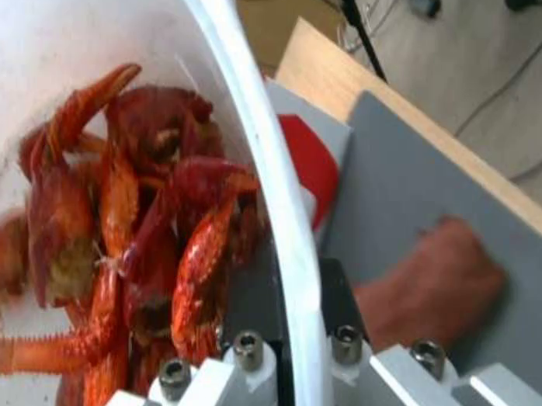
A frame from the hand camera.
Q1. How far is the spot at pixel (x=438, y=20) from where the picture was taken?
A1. 1.51 meters

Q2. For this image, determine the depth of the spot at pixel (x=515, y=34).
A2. 1.26 meters

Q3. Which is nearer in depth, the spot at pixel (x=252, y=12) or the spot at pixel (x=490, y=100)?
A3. The spot at pixel (x=490, y=100)

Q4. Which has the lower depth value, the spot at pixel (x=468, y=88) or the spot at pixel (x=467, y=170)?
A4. The spot at pixel (x=467, y=170)

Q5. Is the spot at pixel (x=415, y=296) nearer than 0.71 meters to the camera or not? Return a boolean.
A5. True

